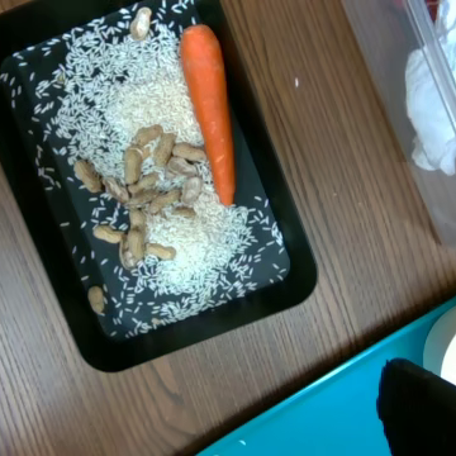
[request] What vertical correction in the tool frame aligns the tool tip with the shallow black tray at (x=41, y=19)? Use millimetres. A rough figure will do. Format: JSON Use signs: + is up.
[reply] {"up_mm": 78}
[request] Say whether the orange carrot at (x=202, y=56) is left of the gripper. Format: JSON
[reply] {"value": false}
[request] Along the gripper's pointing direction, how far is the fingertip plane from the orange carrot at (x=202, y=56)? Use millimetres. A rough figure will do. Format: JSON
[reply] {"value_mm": 248}
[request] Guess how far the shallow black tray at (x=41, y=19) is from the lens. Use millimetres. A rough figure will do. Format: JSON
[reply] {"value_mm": 304}
